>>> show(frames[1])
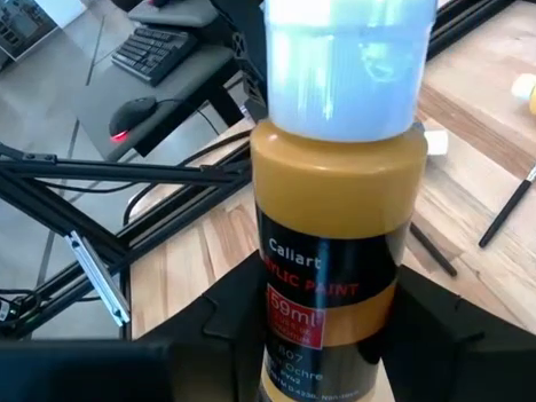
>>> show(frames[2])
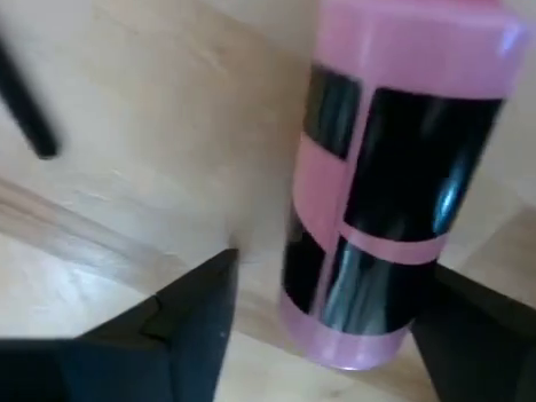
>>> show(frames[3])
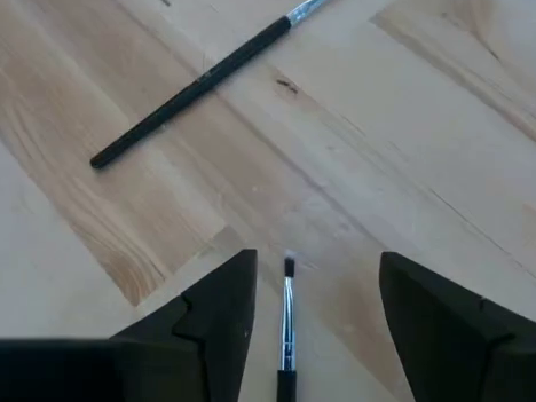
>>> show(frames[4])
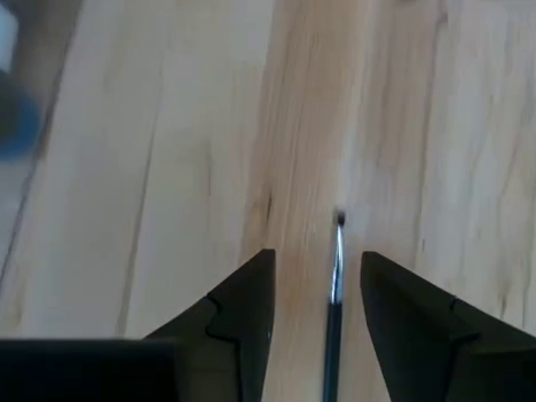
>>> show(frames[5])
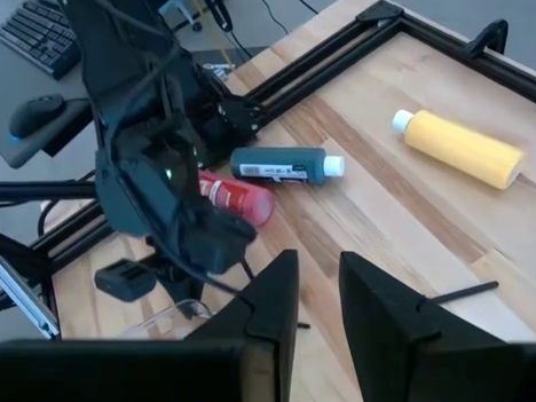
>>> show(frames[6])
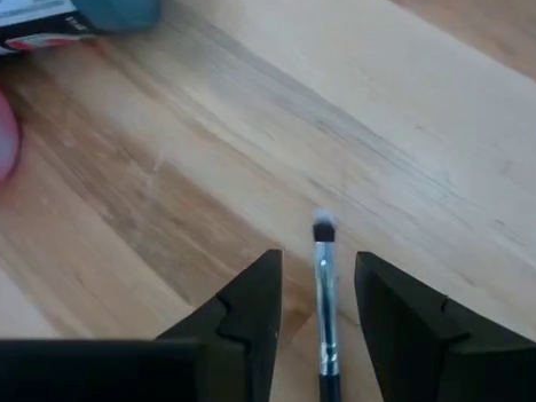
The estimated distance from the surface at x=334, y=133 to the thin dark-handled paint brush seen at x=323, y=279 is 2.0 inches.
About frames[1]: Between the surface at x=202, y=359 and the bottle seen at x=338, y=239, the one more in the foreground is the surface at x=202, y=359.
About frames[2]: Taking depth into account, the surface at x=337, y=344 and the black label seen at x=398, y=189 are 1.5 inches apart.
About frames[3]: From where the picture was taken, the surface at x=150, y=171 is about 5.9 inches away.
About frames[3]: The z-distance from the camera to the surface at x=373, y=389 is 4.7 inches.
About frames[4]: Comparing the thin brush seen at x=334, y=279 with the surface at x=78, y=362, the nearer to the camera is the surface at x=78, y=362.
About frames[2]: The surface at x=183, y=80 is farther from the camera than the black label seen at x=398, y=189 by 1.0 inches.
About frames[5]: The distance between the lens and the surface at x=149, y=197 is 12.8 inches.
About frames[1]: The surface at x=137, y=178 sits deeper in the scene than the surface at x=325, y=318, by 17.8 inches.
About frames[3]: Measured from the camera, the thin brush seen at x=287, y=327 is 5.0 inches away.
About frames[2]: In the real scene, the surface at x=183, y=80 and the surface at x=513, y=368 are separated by 3.3 inches, point to point.
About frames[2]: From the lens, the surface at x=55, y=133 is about 3.7 inches away.
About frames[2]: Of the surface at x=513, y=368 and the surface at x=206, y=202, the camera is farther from the surface at x=206, y=202.
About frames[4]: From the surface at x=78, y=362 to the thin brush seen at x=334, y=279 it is 5.3 inches.
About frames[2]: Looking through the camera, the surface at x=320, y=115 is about 2.5 inches away.
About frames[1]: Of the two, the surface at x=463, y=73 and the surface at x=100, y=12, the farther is the surface at x=100, y=12.
